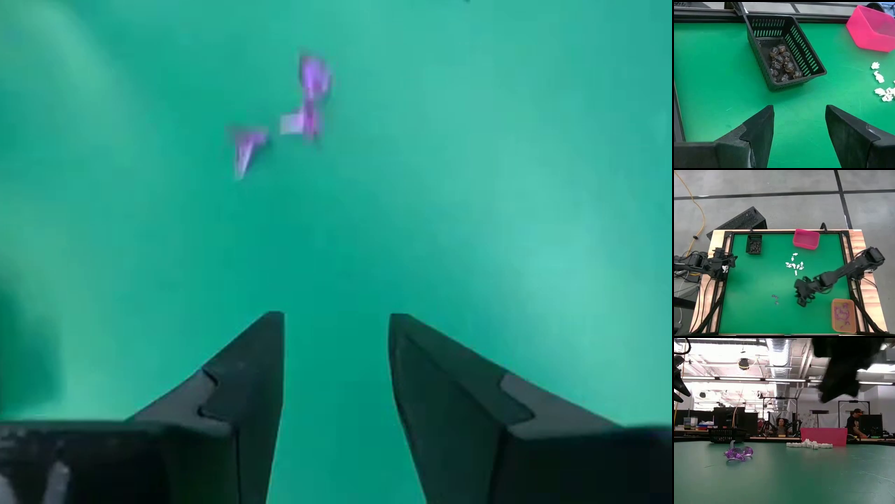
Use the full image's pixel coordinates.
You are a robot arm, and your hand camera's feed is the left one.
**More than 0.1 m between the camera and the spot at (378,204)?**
yes

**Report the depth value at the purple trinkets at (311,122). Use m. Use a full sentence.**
The camera's distance to the purple trinkets at (311,122) comes out to 0.232 m.

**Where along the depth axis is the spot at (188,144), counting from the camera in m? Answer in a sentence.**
The range from the camera to the spot at (188,144) is 0.246 m.

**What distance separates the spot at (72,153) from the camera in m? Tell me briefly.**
The depth at the spot at (72,153) is 0.266 m.

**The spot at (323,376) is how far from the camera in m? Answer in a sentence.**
The spot at (323,376) has a depth from the camera of 0.204 m.

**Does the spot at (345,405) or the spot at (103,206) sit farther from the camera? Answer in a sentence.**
Out of the spot at (345,405) and the spot at (103,206), the one further from the camera is the spot at (103,206).

